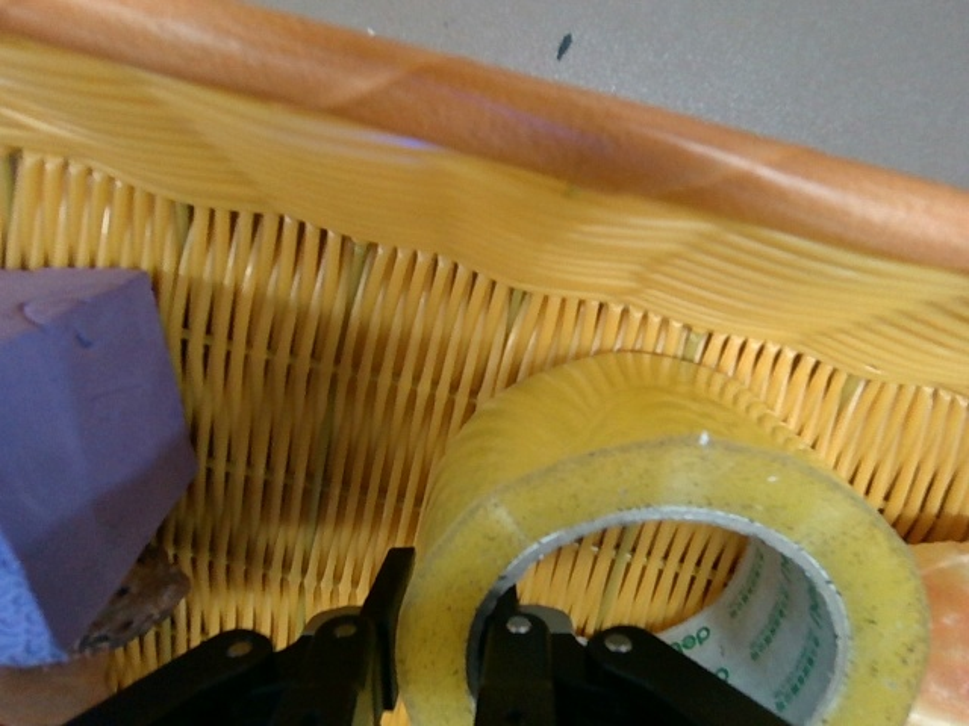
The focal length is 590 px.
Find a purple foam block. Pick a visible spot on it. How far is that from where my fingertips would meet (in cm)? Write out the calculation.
Where the fingertips would meet: pixel (449, 578), depth ≈ 16.4 cm
Purple foam block: pixel (85, 454), depth ≈ 11.8 cm
Ahead = object depth − fingertip depth = 11.8 − 16.4 = -4.6 cm
Right of the fingertips ≈ -7.1 cm
Down from the fingertips ≈ -4.2 cm
Distance = √(ahead² + right² + down²) = √((-4.6)² + (-7.1)² + (-4.2)²) = 9.4 cm
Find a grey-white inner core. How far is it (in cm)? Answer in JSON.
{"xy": [665, 561], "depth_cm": 17.6}
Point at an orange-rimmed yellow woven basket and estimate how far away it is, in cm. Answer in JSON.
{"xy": [454, 136], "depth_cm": 8.0}
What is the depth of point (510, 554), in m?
0.109
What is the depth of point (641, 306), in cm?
14.6
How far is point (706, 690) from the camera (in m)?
0.096
